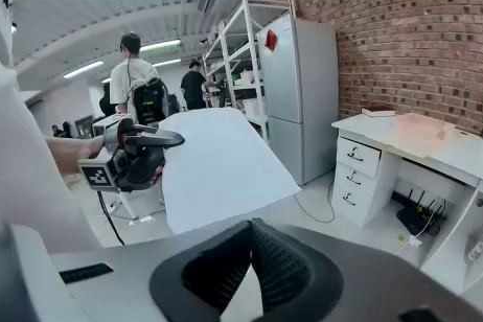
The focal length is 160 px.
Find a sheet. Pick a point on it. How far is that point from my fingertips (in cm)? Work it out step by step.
Where the fingertips would meet: at (238, 214), depth ≈ 10.7 cm
Sheet: at (217, 161), depth ≈ 26.9 cm
Ahead = object depth - fingertip depth = 26.9 - 10.7 = 16.2 cm
Right of the fingertips ≈ -4.5 cm
Down from the fingertips ≈ -1.5 cm
Total distance = sqrt(ahead^2 + right^2 + down^2) = sqrt(16.2^2 + (-4.5)^2 + (-1.5)^2) = 16.9 cm
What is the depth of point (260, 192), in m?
0.236
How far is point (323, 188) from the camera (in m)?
1.523
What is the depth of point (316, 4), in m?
1.352
